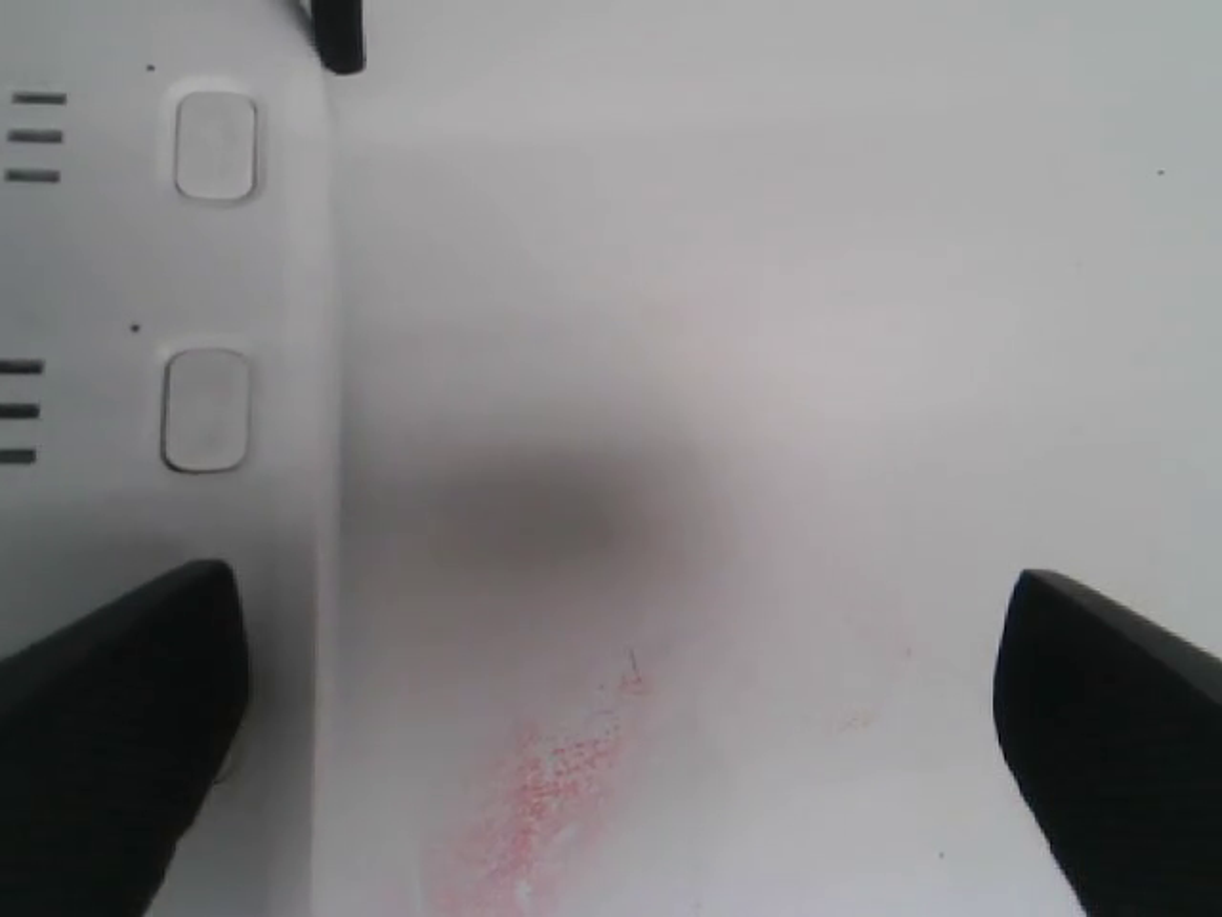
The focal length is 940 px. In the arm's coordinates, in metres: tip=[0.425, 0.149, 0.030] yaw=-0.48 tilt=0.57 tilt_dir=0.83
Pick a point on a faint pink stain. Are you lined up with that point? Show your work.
Faint pink stain: pixel (554, 784)
Where the gripper would land: (568, 660)
Error right in the image ≈ -0.002 m
Error up in the image ≈ -0.020 m
Image right, in the arm's axes = (cos(yaw), sin(yaw)) = (cos(-0.48), sin(-0.48)) = (0.887, -0.462)
Image up, in the arm's axes = (-sin(yaw), cos(yaw)) = (0.462, 0.887)
Move = error right · image right + error up · image up = -0.002 · (0.887, -0.462) + (-0.020) · (0.462, 0.887) = (-0.011, -0.017) m
New position = tip + move = (0.425, 0.149) + (-0.011, -0.017) = (0.414, 0.132) m
Distance to move = √((-0.011)² + (-0.017)²) = 0.02025 m
Lined up (within 0.02 m)? 0.02025 ≥ 0.02, so no
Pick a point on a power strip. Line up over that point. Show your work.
Power strip: pixel (115, 266)
Where the gripper would land: (568, 660)
Error right in the image ≈ -0.072 m
Error up in the image ≈ 0.057 m
Image right, in the arm's axes = (cos(yaw), sin(yaw)) = (cos(-0.48), sin(-0.48)) = (0.887, -0.462)
Image up, in the arm's axes = (-sin(yaw), cos(yaw)) = (0.462, 0.887)
Move = error right · image right + error up · image up = -0.072 · (0.887, -0.462) + 0.057 · (0.462, 0.887) = (-0.038, 0.084) m
New position = tip + move = (0.425, 0.149) + (-0.038, 0.084) = (0.387, 0.233) m
Distance to move = √((-0.038)² + 0.084²) = 0.092 m
Lined up before the move (within 0.02 m)? 0.092 ≥ 0.02, so no
